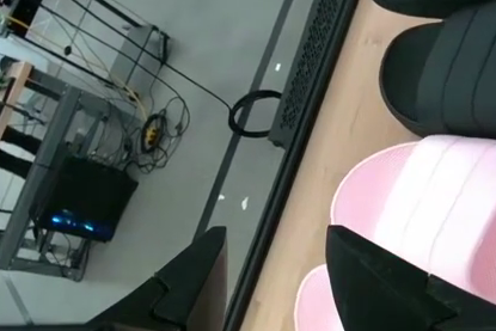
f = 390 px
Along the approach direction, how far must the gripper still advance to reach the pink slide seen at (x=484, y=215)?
~0.083m
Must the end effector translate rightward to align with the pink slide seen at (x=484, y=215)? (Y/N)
Y
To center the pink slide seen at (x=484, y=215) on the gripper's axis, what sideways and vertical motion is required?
right 0.118m, down 0.034m
